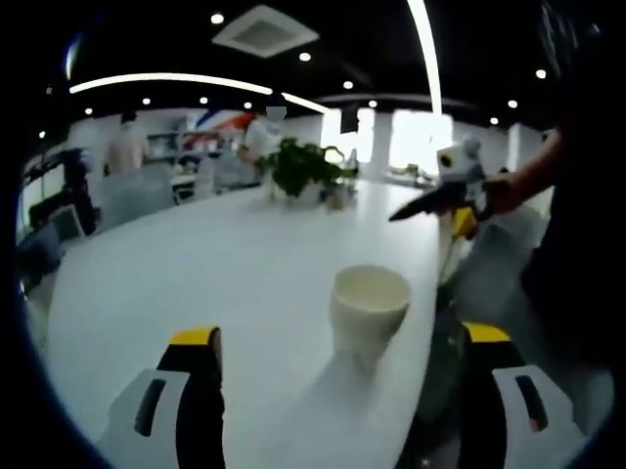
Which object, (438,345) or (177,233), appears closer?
(438,345)

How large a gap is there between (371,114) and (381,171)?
5.318 feet

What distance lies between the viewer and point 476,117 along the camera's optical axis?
3614 millimetres

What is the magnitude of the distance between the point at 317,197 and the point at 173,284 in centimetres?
69.3

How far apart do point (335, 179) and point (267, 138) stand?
0.968 meters

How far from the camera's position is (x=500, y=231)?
10.96 inches

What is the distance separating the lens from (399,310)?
154 mm

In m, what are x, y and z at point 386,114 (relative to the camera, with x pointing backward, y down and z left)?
(-4.627, -3.295, -1.370)

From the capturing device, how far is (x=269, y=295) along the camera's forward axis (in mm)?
338

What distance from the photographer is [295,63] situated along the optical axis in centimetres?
273.8

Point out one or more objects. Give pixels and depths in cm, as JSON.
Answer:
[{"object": "white table", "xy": [196, 275], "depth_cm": 36.1}, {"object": "potted plant", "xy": [298, 172], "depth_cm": 79.2}]

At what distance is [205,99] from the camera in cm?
359.0

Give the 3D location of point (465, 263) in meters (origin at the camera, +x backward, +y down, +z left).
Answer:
(-0.360, 0.046, -0.263)

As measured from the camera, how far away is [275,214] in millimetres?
791

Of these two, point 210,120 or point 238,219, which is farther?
point 210,120

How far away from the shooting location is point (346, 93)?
407.6 cm

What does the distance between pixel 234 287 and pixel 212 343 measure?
297 millimetres

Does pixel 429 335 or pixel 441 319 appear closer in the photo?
pixel 429 335
